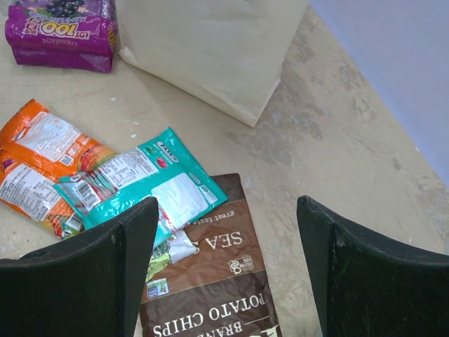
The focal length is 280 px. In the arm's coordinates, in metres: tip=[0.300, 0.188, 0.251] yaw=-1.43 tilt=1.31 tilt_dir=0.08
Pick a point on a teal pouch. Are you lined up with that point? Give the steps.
Teal pouch: pixel (159, 168)
Spot straight below the gripper: (191, 252)
Offset right in the image ≈ -0.049 m
Offset up in the image ≈ 0.105 m
Image right, in the arm's axes = (cos(yaw), sin(yaw)) = (cos(-1.43), sin(-1.43)) = (0.140, -0.990)
Image up, in the arm's axes = (-sin(yaw), cos(yaw)) = (0.990, 0.140)
Move = offset right × image right + offset up × image up = -0.049 × (0.140, -0.990) + 0.105 × (0.990, 0.140) = (0.097, 0.063) m
Target = tip + move = (0.300, 0.188) + (0.097, 0.063) = (0.397, 0.251) m
Distance to move = √(0.097² + 0.063²) = 0.116 m
Lined up (within 0.02 m)? 0.116 ≥ 0.02, so no
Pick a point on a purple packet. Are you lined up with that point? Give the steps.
Purple packet: pixel (57, 33)
Spot straight below the gripper: (191, 252)
Offset right in the image ≈ -0.206 m
Offset up in the image ≈ 0.284 m
Image right, in the arm's axes = (cos(yaw), sin(yaw)) = (cos(-1.43), sin(-1.43)) = (0.140, -0.990)
Image up, in the arm's axes = (-sin(yaw), cos(yaw)) = (0.990, 0.140)
Move = offset right × image right + offset up × image up = -0.206 × (0.140, -0.990) + 0.284 × (0.990, 0.140) = (0.252, 0.244) m
Target = tip + move = (0.300, 0.188) + (0.252, 0.244) = (0.552, 0.432) m
Distance to move = √(0.252² + 0.244²) = 0.351 m
Lined up (within 0.02 m)? 0.351 ≥ 0.02, so no
